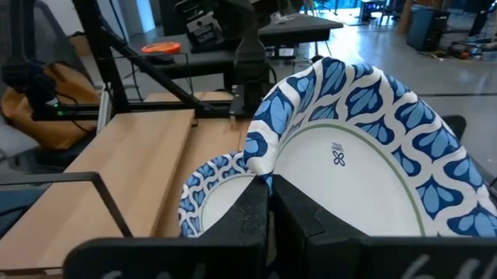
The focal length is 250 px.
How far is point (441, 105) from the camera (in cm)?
236.7
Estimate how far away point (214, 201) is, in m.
0.375
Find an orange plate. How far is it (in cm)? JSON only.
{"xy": [169, 47], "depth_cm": 102.8}
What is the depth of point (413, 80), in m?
2.877
